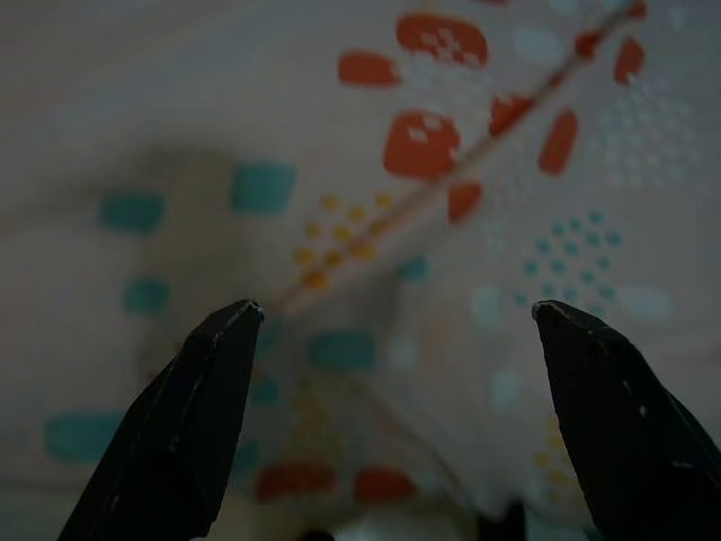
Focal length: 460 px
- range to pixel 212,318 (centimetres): 10.0
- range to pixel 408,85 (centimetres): 19.3
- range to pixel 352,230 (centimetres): 19.2
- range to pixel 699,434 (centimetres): 6.8
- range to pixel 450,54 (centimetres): 19.8
